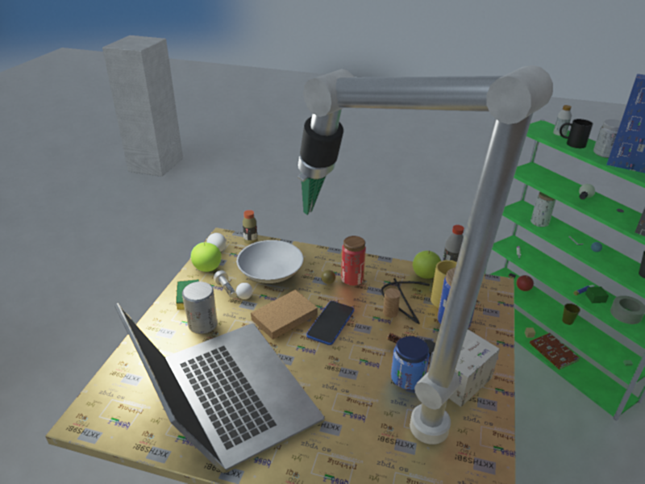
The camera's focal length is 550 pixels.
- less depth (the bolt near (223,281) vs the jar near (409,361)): jar
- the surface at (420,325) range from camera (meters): 1.38
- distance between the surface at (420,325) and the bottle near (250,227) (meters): 0.58
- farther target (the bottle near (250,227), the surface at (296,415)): bottle near (250,227)
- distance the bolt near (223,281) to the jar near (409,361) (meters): 0.57
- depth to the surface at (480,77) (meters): 0.72
